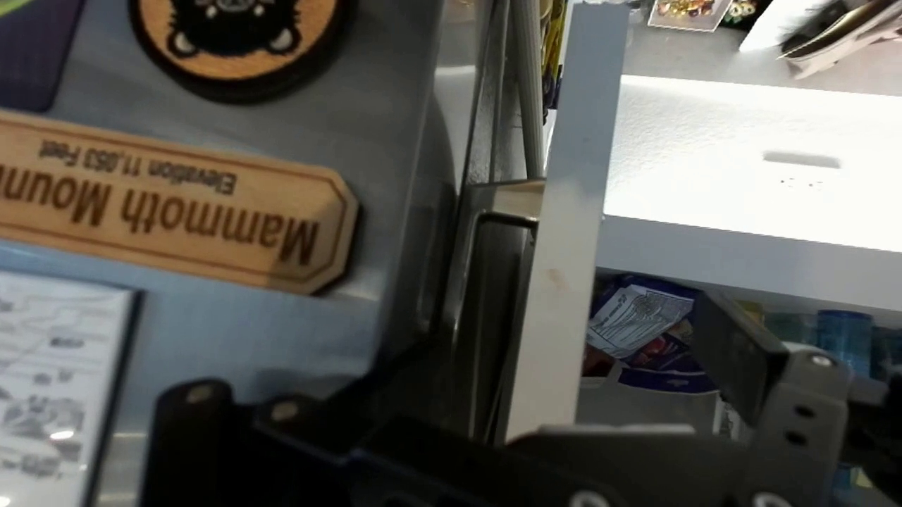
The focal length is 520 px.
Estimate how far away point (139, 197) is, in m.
0.12
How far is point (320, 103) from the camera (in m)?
0.14
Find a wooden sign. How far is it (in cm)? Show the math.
Position in the image: (176, 204)
Opposite edges: (160, 268), (182, 146)
Size in the image = √((182 - 160)² + (268 - 146)²) = 124 px
True size ≈ 3.0 cm
Distance = focal length · true size / size in the image = 520 · 3.0 / 124 = 12.6 cm
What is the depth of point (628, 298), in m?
0.55
